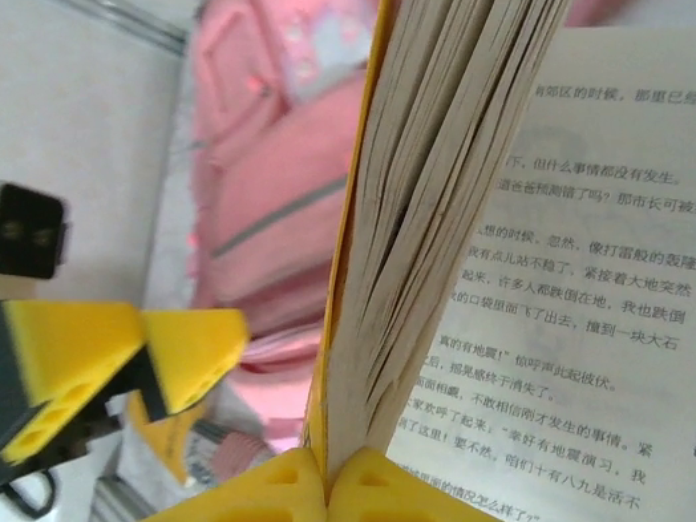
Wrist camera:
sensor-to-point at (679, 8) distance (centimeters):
29.8
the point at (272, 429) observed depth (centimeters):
37.3
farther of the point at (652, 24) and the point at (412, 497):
point at (652, 24)
